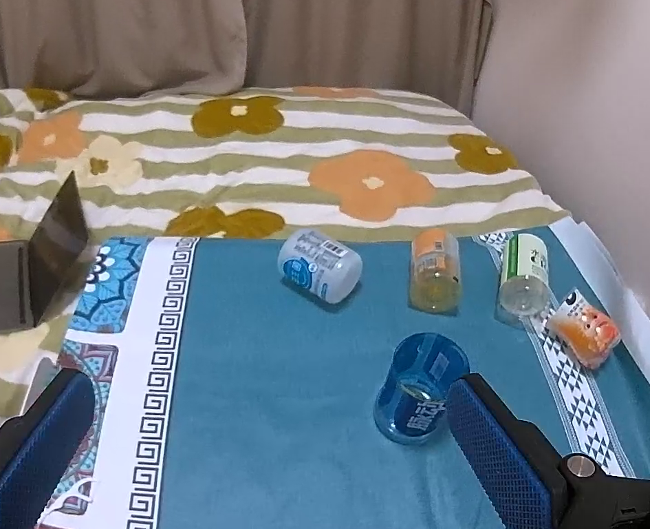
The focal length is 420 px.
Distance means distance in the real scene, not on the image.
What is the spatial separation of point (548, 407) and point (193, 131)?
3.381ft

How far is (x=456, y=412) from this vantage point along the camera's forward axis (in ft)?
0.36

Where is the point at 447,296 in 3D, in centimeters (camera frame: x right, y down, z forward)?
(13.3, 3.5, 44.8)

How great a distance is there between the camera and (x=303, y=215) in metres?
0.87

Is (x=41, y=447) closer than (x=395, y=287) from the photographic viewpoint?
Yes

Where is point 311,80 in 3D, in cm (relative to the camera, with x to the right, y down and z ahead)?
(-3.6, -67.3, 145.7)

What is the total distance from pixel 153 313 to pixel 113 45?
119.7cm

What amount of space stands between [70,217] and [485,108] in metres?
1.39

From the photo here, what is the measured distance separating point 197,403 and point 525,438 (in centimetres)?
33.3

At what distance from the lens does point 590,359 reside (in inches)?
15.72

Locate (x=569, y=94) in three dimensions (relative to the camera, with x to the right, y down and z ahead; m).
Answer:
(0.710, -0.467, 0.994)

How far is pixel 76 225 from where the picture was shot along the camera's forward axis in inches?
25.73

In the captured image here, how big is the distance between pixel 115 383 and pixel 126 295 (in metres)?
0.12

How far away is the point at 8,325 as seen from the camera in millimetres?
578

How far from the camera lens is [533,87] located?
3.751 ft

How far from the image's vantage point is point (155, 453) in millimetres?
318

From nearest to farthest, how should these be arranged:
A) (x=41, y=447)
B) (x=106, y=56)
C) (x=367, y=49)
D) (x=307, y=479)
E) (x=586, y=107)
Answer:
(x=41, y=447) → (x=307, y=479) → (x=586, y=107) → (x=106, y=56) → (x=367, y=49)

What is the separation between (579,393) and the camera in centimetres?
39.7

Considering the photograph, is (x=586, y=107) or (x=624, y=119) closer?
(x=624, y=119)

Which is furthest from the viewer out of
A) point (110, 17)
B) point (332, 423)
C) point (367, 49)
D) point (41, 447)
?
point (367, 49)

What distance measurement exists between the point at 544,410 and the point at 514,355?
7.3 centimetres

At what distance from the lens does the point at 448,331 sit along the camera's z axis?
45.0cm

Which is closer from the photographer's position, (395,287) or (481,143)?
(395,287)
